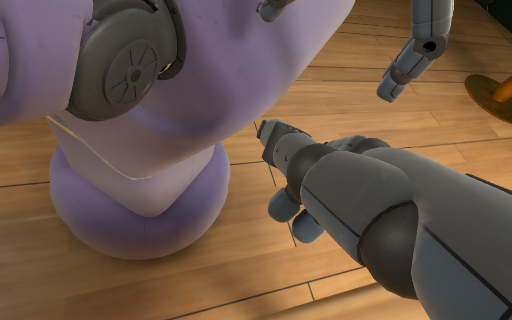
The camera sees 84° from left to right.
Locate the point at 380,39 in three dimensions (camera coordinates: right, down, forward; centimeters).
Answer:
(95.5, -92.5, 219.4)

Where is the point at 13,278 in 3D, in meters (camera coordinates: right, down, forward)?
(-0.696, 0.340, 0.821)

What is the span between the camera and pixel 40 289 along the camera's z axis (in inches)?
32.37

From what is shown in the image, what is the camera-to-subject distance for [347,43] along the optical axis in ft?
6.677

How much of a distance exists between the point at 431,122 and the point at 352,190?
78.74 inches

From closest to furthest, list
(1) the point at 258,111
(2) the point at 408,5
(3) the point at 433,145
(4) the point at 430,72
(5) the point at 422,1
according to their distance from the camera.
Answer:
(5) the point at 422,1
(1) the point at 258,111
(3) the point at 433,145
(4) the point at 430,72
(2) the point at 408,5

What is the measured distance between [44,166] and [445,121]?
2117 millimetres

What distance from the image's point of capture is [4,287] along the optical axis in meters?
0.804

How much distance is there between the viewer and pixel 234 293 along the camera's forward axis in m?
0.945

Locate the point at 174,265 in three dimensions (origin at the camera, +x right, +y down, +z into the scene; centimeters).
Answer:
(-27.0, 34.9, 94.6)

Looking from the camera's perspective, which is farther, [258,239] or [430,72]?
[430,72]

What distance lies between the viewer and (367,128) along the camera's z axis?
1576 mm

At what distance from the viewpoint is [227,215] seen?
109.0 cm

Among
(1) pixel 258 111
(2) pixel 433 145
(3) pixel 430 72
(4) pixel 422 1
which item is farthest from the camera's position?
(3) pixel 430 72

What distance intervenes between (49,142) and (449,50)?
2865 millimetres

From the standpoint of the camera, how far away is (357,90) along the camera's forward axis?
5.743 ft

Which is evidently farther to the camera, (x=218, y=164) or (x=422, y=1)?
(x=218, y=164)

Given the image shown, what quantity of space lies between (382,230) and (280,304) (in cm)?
101.2

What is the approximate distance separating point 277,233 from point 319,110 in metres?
0.765

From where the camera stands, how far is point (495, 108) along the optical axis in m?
2.018

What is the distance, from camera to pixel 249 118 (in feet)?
1.002

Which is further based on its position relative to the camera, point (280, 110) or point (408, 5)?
point (408, 5)

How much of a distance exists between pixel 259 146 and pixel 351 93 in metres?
0.766
